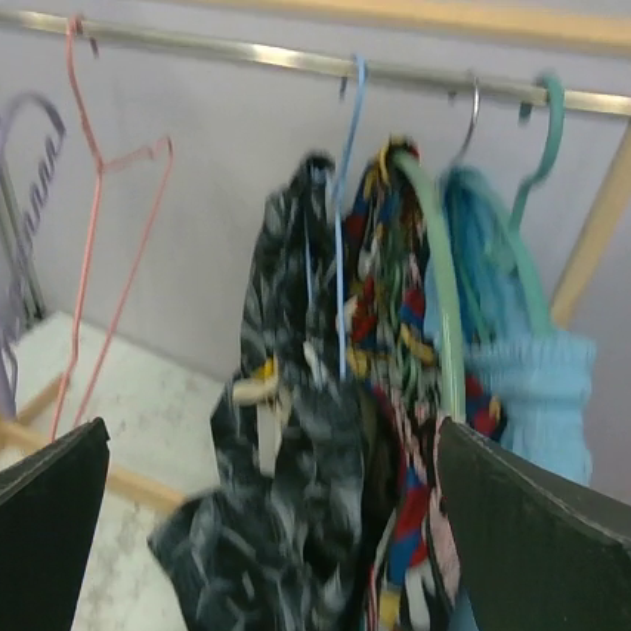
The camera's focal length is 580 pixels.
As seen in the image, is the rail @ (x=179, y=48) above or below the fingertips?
above
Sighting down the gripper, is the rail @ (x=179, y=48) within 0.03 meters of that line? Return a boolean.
false
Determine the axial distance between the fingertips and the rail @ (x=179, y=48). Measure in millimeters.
309 millimeters
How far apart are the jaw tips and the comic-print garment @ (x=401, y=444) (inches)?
9.0 inches
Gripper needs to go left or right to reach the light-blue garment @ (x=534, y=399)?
right
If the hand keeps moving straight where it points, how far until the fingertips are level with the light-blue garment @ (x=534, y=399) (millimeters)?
83 millimeters
